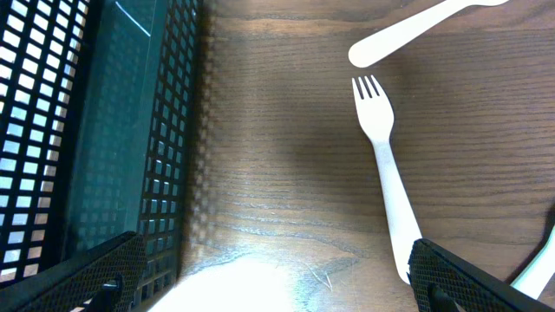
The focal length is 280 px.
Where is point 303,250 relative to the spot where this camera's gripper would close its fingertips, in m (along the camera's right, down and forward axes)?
(0.022, 0.036, 0.112)

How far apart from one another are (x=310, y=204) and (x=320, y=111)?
0.074 metres

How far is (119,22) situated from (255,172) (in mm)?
196

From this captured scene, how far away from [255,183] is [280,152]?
0.031 meters

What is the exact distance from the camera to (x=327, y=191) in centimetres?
21.3

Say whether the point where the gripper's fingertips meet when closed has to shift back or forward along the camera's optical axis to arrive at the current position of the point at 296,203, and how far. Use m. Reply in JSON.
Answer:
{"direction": "forward", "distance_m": 0.119}

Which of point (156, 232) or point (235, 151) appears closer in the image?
point (156, 232)

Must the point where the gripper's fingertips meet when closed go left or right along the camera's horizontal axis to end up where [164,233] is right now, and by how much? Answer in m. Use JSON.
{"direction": "left", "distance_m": 0.073}

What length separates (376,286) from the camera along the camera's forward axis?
196 mm

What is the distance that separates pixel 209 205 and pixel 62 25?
192 millimetres

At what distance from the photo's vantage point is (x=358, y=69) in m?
0.230

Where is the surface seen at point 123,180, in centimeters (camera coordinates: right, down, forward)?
(-12.6, 2.2, 23.3)

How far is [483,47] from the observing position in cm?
22.2

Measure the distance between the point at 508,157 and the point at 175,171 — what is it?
0.242 metres

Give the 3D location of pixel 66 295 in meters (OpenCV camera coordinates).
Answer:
(-0.047, 0.032, 0.063)

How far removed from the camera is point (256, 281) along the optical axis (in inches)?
8.11

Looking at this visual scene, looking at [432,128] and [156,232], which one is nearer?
[156,232]

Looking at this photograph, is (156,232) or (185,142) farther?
(185,142)

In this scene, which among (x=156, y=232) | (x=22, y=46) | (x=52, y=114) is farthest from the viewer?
(x=52, y=114)

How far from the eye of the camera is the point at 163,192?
0.602ft

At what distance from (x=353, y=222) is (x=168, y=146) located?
14.2 cm

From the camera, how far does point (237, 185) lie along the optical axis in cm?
22.2

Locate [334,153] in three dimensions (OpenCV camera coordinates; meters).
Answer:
(0.046, -0.001, 0.218)

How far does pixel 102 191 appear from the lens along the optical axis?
23.2 centimetres

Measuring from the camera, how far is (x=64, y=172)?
23.0cm

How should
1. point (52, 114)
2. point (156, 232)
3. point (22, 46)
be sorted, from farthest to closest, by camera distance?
point (52, 114) → point (22, 46) → point (156, 232)

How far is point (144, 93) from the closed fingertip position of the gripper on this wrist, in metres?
0.118
